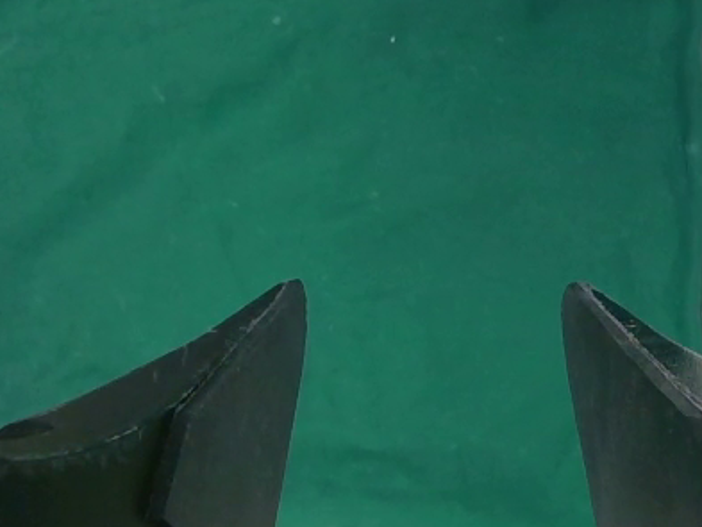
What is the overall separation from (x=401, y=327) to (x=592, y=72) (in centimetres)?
12.8

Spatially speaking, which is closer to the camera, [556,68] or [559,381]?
[556,68]

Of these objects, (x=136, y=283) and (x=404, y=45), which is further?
(x=136, y=283)

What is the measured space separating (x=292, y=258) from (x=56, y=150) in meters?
0.105

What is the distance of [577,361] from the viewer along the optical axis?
0.131m

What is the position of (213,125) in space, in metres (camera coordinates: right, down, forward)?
(-0.049, -0.049, 0.257)

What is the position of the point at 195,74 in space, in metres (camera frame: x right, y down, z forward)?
(-0.053, -0.066, 0.247)

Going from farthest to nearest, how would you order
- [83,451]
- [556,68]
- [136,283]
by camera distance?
[136,283]
[556,68]
[83,451]

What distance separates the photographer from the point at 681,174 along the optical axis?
0.655ft

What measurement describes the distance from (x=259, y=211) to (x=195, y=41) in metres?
0.066

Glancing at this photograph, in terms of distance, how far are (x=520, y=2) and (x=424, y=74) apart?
3.8cm

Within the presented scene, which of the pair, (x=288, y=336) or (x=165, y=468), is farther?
(x=288, y=336)

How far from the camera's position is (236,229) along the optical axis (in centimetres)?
28.2

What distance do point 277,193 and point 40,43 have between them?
0.101 meters

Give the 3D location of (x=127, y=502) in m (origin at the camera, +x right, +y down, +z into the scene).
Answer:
(-0.020, 0.022, 0.070)

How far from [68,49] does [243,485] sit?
20.7 centimetres

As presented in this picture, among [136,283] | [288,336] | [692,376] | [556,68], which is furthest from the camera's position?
[136,283]

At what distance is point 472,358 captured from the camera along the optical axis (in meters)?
0.276

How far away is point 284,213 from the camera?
0.268 m

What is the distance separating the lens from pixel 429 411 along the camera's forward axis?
30.1 cm

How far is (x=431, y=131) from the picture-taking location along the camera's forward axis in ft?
0.739

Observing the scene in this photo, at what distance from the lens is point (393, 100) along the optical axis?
8.83 inches

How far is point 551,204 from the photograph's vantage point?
0.735 feet
